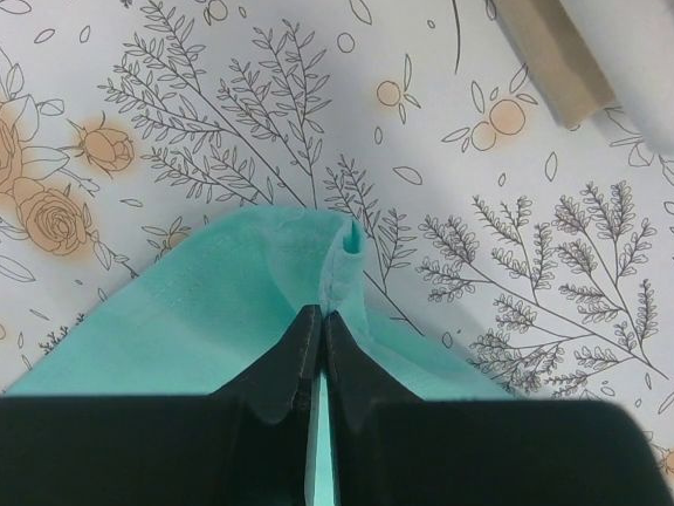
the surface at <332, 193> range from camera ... 17.3cm
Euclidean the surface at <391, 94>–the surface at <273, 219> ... 6.2cm
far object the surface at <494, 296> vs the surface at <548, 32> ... the surface at <494, 296>
